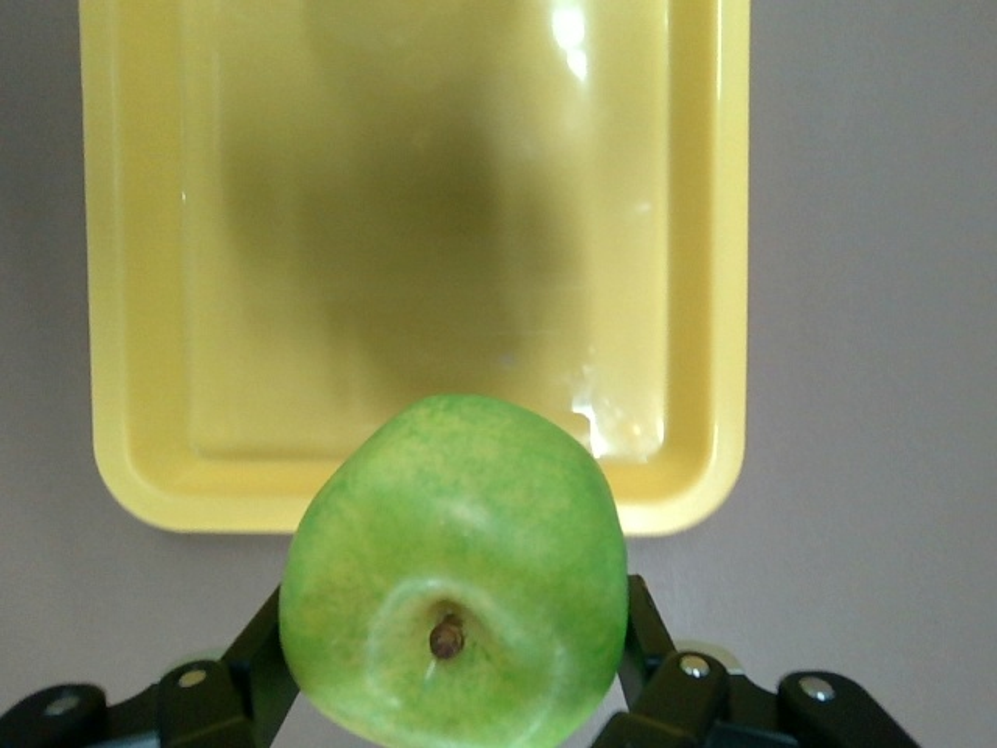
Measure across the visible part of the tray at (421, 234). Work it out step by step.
Real span ≈ 26.1 cm
Edge pixels: (89, 268), (746, 268)
Span in the image = 746 - 89 = 657 px
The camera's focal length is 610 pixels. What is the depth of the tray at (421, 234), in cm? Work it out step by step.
Distance from the camera = focal length * real span / span in the image = 610 * 26.1 / 657 = 24.2 cm
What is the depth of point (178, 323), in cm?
26.3
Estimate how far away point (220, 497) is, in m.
0.24
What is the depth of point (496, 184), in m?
0.26
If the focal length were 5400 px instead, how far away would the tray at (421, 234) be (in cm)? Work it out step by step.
Distance from the camera = focal length * real span / span in the image = 5400 * 26.1 / 657 = 214.5 cm
